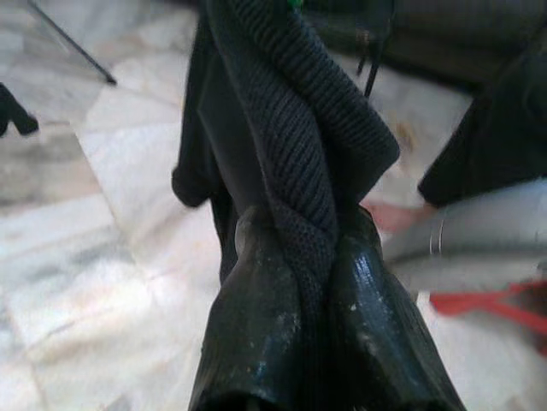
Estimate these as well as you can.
3D dist pixel (41, 236) to pixel (504, 381) ... 1.213 meters.
measured depth of pixel (14, 379) ... 0.714 meters.
pixel (473, 134) camera depth ... 0.639 meters.
farther of pixel (314, 273) and pixel (504, 381) ... Pixel (504, 381).
pixel (117, 187) vs pixel (267, 129) nearer ... Pixel (267, 129).
d(pixel (473, 134), pixel (14, 379)) ... 1.047 meters.
pixel (41, 236) z-depth ... 0.866 meters.
direct distance pixel (117, 187)–pixel (314, 273) ... 1.002 meters.
